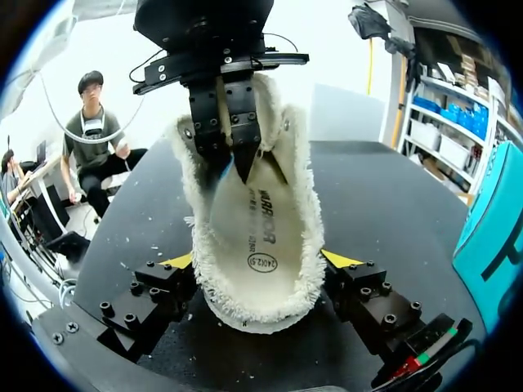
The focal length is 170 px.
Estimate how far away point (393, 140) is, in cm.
153.6
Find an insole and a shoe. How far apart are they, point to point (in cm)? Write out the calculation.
Insole: pixel (257, 224), depth ≈ 11.9 cm
Shoe: pixel (258, 265), depth ≈ 10.1 cm
Difference across the image ≈ 2.2 cm
Depth difference = 11.9 - 10.1 = 1.8 cm
Straight-line distance = sqrt(difference across the image^2 + depth difference^2) = sqrt(2.2^2 + 1.8^2) = 2.8 cm
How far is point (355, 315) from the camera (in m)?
0.055
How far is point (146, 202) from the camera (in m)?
0.180
